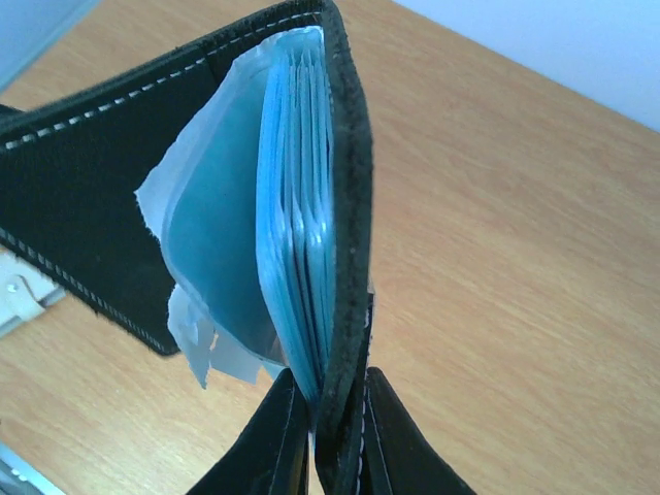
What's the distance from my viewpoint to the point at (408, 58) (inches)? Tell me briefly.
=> Seen from the camera, the point at (408, 58) lies at a depth of 21.1 inches.
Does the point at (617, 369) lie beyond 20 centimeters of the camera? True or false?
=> True
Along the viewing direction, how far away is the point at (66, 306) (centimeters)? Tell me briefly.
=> In camera coordinates, the point at (66, 306) has a depth of 43.0 centimeters.
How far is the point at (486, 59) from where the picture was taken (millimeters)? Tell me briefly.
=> The point at (486, 59) appears at a camera distance of 539 millimeters.
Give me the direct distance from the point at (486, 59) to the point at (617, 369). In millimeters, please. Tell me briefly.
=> The estimated distance from the point at (617, 369) to the point at (486, 59) is 408 millimeters.
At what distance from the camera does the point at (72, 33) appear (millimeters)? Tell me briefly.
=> The distance from the camera to the point at (72, 33) is 541 millimeters.
